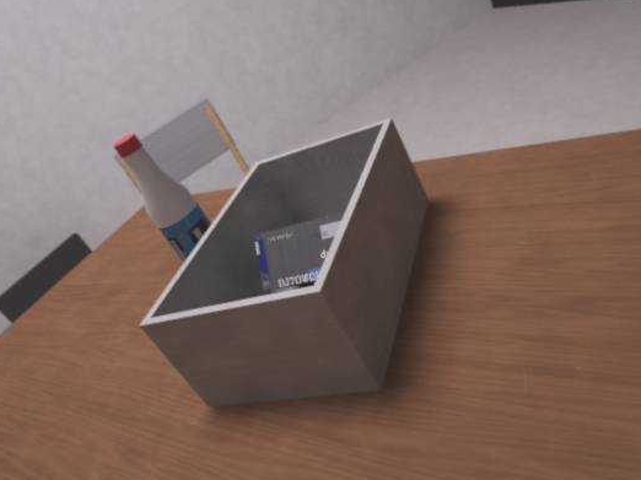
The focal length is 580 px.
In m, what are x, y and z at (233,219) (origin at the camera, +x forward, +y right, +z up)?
(0.695, -0.103, 0.025)

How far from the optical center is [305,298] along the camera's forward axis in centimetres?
46.4

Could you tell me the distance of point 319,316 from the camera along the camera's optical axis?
472 millimetres

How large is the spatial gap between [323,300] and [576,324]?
8.10 inches

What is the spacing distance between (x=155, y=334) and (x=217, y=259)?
0.421ft

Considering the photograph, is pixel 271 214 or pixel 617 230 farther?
pixel 271 214

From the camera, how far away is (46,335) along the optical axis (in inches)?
37.55

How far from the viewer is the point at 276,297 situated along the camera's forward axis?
47.6 cm

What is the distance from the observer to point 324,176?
0.745 m

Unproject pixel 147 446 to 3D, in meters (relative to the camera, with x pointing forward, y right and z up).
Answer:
(0.602, -0.176, -0.211)

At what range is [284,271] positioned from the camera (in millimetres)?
635

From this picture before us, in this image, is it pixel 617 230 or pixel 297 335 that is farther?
pixel 617 230

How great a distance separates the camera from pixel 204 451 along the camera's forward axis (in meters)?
0.556

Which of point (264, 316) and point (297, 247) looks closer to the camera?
point (264, 316)

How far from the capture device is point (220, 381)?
572 millimetres

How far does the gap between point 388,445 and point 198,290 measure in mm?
265

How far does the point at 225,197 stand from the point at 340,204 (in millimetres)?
378
